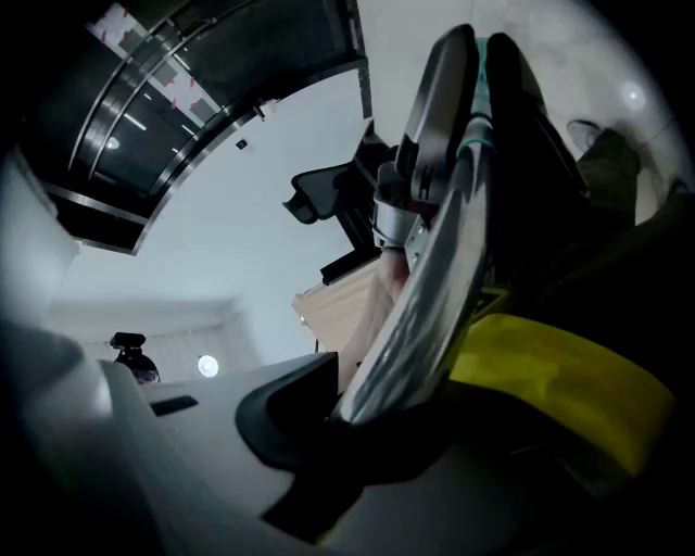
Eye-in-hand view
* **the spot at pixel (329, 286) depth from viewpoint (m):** 1.2
